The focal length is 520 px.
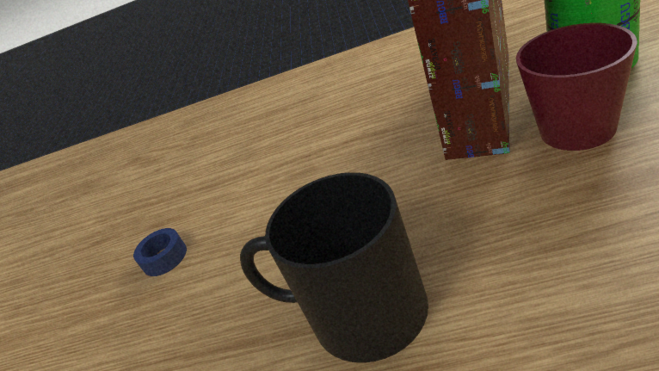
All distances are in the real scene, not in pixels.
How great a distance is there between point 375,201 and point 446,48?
0.150 m

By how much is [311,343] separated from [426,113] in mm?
298

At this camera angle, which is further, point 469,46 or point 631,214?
point 469,46

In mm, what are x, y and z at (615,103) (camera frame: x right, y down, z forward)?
(226, -64, 423)

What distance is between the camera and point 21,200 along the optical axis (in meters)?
0.742

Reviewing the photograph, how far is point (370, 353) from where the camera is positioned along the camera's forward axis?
1.145ft

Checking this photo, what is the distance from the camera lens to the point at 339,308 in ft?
1.057

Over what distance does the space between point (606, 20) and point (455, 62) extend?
0.155m

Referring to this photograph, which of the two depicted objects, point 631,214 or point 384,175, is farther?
point 384,175

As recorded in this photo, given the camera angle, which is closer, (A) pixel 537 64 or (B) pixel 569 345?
(B) pixel 569 345

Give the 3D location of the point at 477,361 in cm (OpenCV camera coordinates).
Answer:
(9.3, 11.1, 33.2)

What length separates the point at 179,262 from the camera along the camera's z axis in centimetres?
50.7

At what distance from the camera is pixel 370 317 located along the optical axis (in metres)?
0.328

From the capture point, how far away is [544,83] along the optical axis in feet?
1.366

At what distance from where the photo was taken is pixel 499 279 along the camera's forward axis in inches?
14.79

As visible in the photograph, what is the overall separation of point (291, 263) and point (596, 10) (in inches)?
14.27

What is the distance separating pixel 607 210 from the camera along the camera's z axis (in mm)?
393
